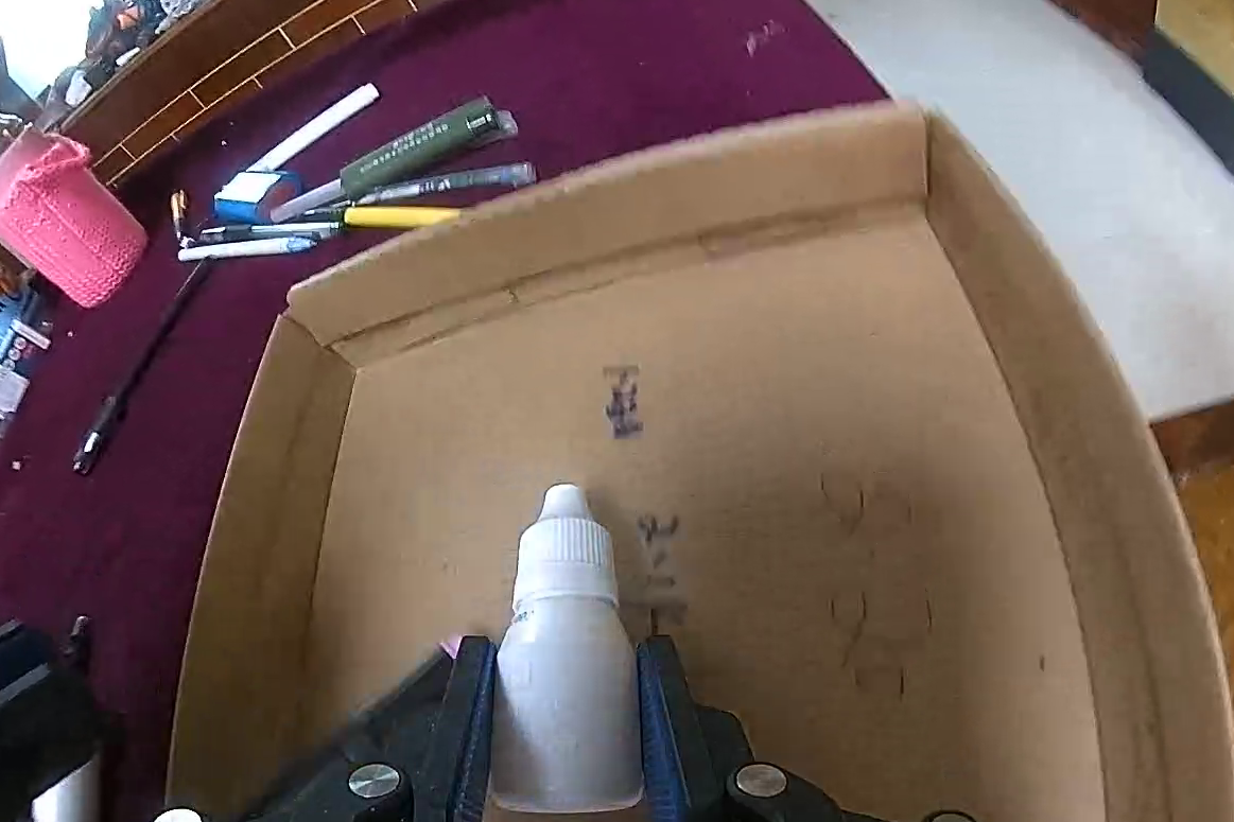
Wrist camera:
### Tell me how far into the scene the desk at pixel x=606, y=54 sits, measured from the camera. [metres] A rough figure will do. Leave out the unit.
0.27

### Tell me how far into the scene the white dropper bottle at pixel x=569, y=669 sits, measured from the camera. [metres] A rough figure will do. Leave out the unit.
0.10

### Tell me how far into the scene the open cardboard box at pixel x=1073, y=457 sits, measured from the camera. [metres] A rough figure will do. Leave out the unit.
0.10

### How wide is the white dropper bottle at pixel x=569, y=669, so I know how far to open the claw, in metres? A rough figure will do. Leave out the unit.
0.02

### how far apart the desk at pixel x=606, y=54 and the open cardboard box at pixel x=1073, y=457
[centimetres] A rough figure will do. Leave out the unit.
28

